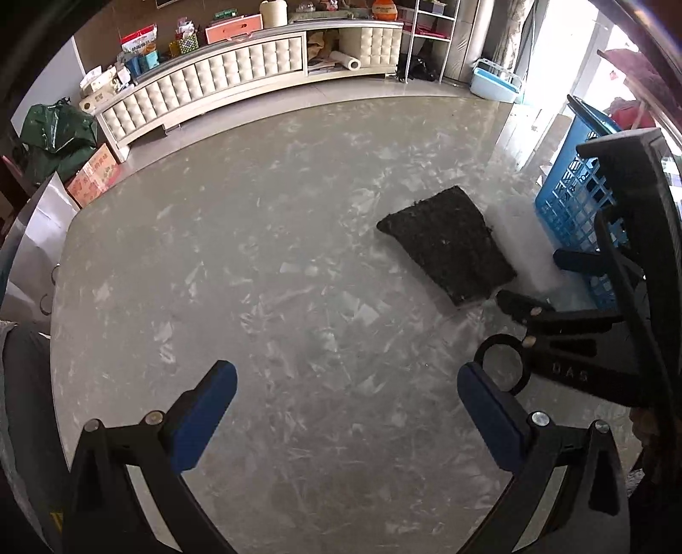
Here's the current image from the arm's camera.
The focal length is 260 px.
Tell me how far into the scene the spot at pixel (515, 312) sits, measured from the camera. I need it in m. Approx. 0.145 meters.
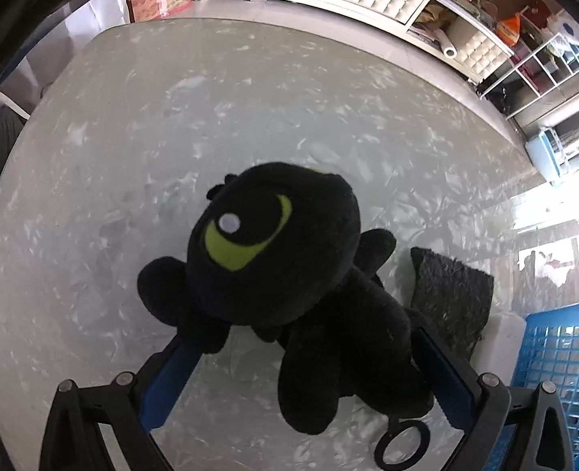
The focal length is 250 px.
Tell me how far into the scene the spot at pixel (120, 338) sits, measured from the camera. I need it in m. Approx. 0.100 meters.
